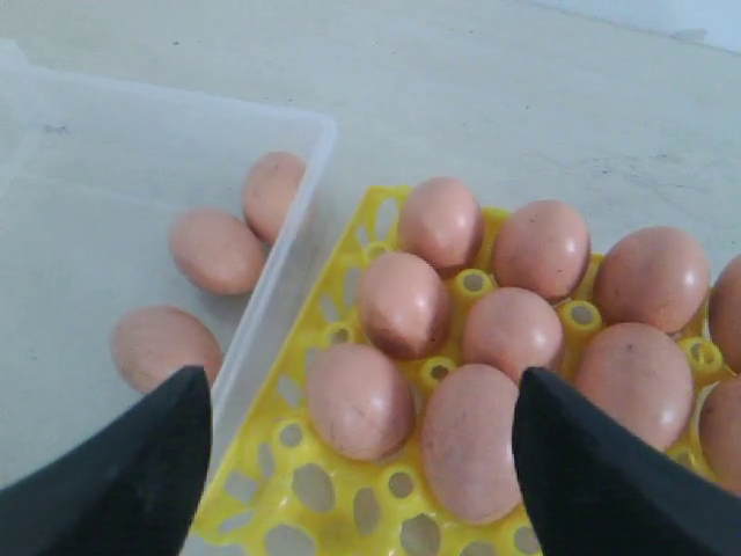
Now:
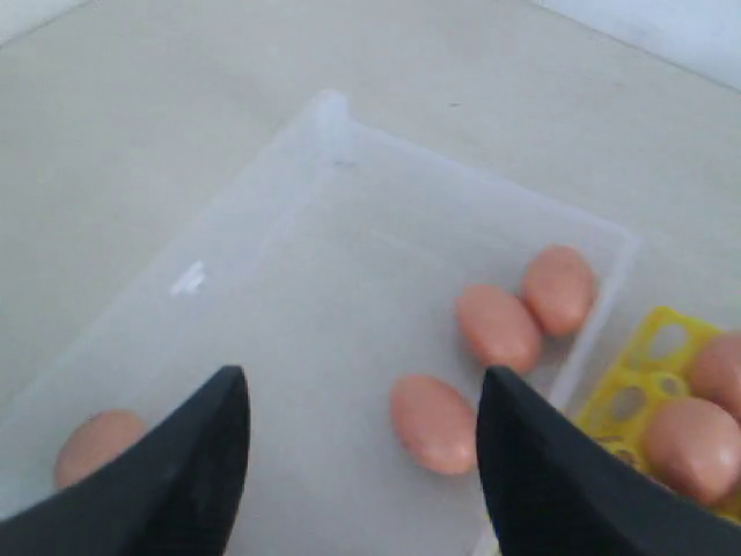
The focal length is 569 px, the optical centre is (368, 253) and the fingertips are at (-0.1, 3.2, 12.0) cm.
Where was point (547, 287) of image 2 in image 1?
[256, 196]
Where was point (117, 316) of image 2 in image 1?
out of view
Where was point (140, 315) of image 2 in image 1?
out of view
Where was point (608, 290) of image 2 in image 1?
[308, 179]
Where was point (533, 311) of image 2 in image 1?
[250, 223]
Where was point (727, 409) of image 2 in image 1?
[423, 256]
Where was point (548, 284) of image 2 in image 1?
[256, 192]
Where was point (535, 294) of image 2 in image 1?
[249, 207]
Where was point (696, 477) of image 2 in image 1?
[400, 329]
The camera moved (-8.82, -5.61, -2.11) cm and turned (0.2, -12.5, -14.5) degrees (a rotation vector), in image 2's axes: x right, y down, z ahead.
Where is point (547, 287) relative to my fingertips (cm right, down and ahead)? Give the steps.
Match in image 1: (256, 196)
Lens distortion: small
With the camera's turn undone = (256, 196) rotated by (-0.2, 12.5, 14.5) degrees = (397, 189)
Shift in x = 397 − 547 = -150 px
Pixels from centre = 397 − 368 = 29 px
Depth = (focal length × move right − pixels from centre × move ahead) ÷ shift = (569 × (-8.82) − 29 × (-2.11)) ÷ (-150) = (-5018.58 − (-61.19)) ÷ (-150) = -4957.39 ÷ (-150) = 33.0 cm
Right of the camera = (x − centre x) × depth ÷ focal length = (547 − 368) × 33.0 ÷ 569 = 10.4 cm
Down from the camera = (y − centre y) × depth ÷ focal length = (287 − 253) × 33.0 ÷ 569 = 2.0 cm
Offset = (right, down, depth) − fingertips = (10.4, 2.0, 33.0) − (-0.1, 3.2, 12.0) = (10.5, -1.2, 21.0) cm
Between the fingers? no
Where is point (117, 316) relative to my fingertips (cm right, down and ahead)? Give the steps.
Match in image 1: out of view, so can't triangulate
Depth by eye ≈ 33.0 cm
Right of the camera ≈ -14.4 cm
Down from the camera ≈ 3.6 cm
Offset = (right, down, depth) − fingertips = (-14.4, 3.6, 33.0) − (-0.1, 3.2, 12.0) = (-14.3, 0.4, 21.0) cm
Between the fingers? no
